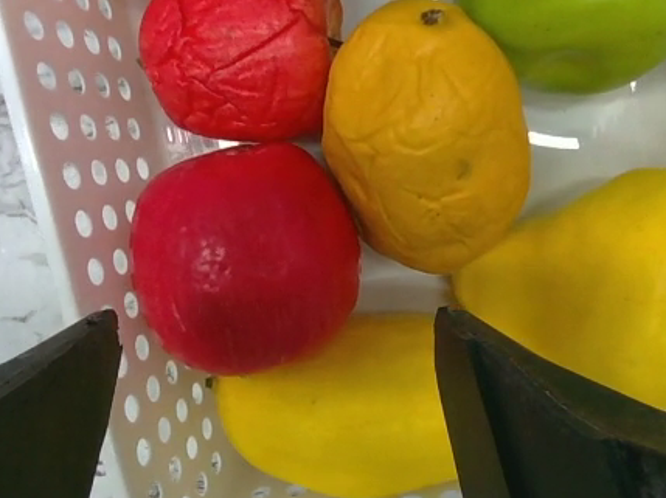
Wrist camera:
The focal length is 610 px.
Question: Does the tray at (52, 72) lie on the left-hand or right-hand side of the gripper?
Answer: To reach the tray at (52, 72), the hand has to go left.

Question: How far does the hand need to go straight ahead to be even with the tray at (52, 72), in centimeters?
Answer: The along-axis distance from the fingertips to the tray at (52, 72) works out to 7.5 centimeters.

